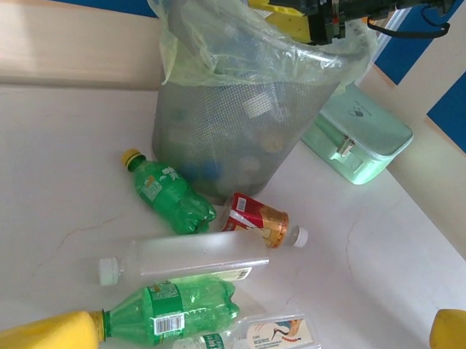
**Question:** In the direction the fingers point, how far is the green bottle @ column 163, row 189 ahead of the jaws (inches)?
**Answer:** Around 13.5 inches forward.

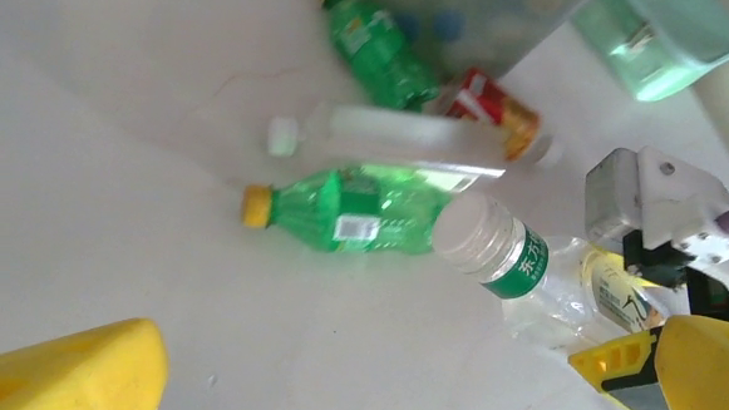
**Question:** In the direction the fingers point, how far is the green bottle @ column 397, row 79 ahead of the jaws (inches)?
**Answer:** Around 14.4 inches forward.

